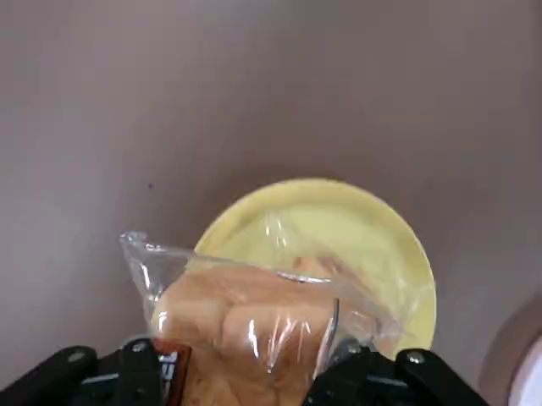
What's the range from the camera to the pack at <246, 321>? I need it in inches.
5.5 in

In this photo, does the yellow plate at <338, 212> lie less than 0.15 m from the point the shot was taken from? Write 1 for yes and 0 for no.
0

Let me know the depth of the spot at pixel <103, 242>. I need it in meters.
0.241 m

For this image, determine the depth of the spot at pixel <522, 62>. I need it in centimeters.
26.1 cm

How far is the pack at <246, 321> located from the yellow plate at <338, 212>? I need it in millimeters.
130 mm

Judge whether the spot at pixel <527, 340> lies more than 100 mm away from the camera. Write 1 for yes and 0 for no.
1

